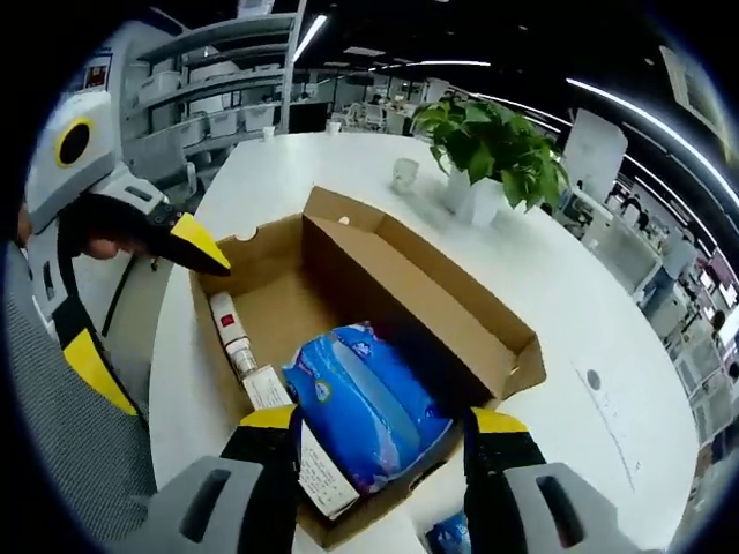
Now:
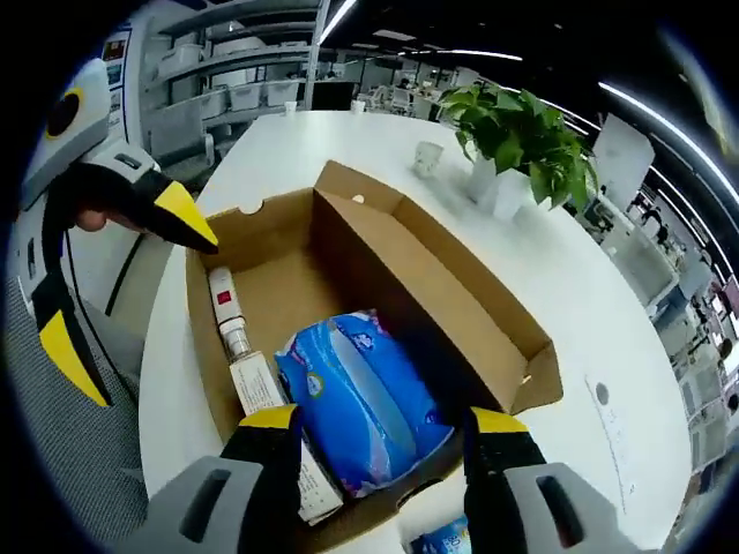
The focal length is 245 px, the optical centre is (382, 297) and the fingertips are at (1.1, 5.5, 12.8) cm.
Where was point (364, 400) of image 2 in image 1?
[369, 401]
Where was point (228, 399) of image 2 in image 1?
[242, 412]
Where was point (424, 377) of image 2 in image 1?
[420, 377]
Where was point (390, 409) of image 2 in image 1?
[394, 407]
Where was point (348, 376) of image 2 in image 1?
[352, 381]
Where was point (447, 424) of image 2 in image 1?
[445, 416]
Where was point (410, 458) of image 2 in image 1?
[416, 450]
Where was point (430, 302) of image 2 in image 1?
[419, 310]
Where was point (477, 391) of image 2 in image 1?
[469, 383]
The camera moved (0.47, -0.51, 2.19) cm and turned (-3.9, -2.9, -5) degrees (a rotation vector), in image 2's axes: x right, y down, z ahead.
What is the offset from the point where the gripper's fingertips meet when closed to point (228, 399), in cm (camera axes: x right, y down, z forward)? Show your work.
Match in image 1: (242, 412)
Lens distortion: too large to triangulate
Depth ≈ 14.0 cm
Right of the camera ≈ -11.1 cm
Down from the camera ≈ 7.4 cm
Offset = (right, down, depth) - fingertips = (-11.1, 7.4, 14.0) - (1.1, 5.5, 12.8) = (-12.2, 1.9, 1.2) cm
Between the fingers? no
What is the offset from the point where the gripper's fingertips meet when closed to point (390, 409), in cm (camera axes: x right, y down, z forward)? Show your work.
Match in image 1: (394, 407)
Lens distortion: small
Without the rotation = (394, 407) rotated by (3.9, 2.9, 5) degrees = (397, 389)
Disparity in y = 389 - 409 = -20 px
Pixels from centre = 389 - 297 = 92 px
Depth = (focal length * move down - pixels from centre * move ahead) / disparity = (245 * (-0.51) - 92 * 2.19) / (-20) = (-124.95 - 201.48) / (-20) = -326.43 / (-20) = 16.3 cm
Right of the camera ≈ 0.6 cm
Down from the camera ≈ 8.0 cm
Offset = (right, down, depth) - fingertips = (0.6, 8.0, 16.3) - (1.1, 5.5, 12.8) = (-0.5, 2.5, 3.5) cm
Between the fingers? no
